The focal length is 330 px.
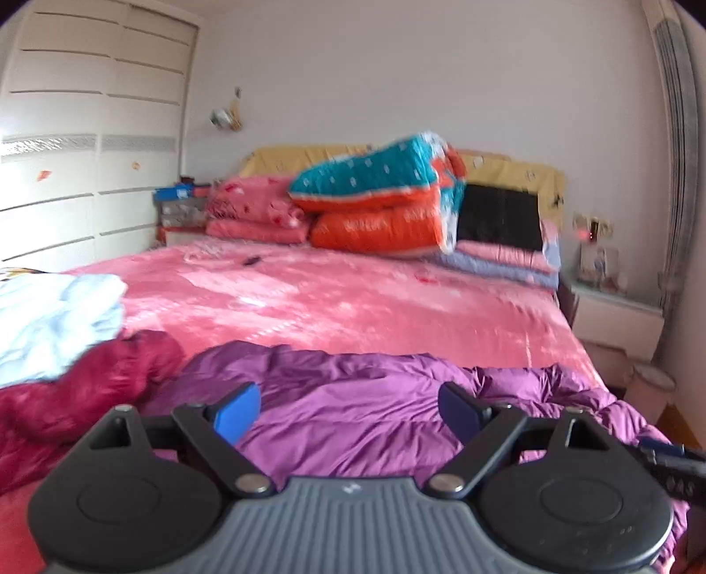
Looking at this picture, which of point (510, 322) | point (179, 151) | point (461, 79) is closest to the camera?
point (510, 322)

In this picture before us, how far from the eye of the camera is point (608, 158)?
1165 millimetres

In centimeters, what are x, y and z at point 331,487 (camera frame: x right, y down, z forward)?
(-0.4, 3.6, 6.0)

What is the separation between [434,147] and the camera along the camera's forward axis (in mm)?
1120

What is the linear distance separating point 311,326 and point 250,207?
108.5cm

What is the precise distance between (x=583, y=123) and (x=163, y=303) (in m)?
1.94

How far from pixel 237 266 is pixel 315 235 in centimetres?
44.4

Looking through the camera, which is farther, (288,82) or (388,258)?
(288,82)

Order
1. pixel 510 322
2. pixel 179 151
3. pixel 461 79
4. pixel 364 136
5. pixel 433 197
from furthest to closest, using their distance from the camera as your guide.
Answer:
1. pixel 179 151
2. pixel 364 136
3. pixel 461 79
4. pixel 433 197
5. pixel 510 322

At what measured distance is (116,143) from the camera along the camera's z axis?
158.6 centimetres

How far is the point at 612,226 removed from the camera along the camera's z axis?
4.109ft

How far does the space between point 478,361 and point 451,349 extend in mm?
61

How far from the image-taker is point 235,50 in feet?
5.58

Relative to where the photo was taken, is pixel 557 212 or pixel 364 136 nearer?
pixel 557 212

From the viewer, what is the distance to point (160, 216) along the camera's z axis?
216.8 cm

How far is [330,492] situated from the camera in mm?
59

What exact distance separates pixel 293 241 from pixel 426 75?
118.2 centimetres

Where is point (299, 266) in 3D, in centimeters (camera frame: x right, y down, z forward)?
(-16.6, -14.0, 106.8)

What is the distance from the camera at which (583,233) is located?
4.357 feet

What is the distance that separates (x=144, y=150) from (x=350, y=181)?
1.72m

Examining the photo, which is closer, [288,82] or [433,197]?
[433,197]

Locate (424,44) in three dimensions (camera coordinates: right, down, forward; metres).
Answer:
(0.410, -1.471, 1.358)

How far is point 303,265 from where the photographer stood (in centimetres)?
109.0
